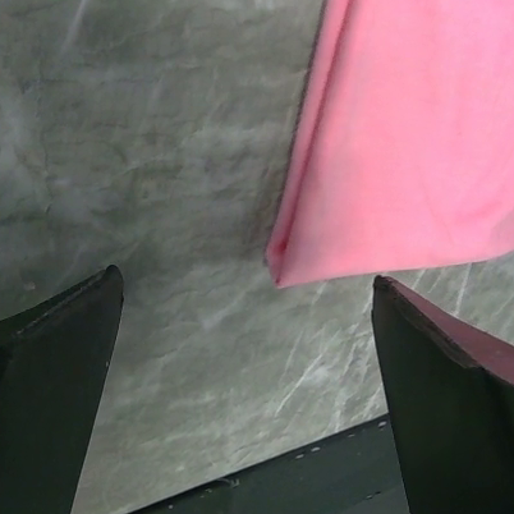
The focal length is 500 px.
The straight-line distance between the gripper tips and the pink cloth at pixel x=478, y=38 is 142 millimetres.
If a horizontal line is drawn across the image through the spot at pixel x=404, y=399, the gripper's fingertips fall above it.
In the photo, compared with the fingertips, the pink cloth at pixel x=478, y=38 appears higher.
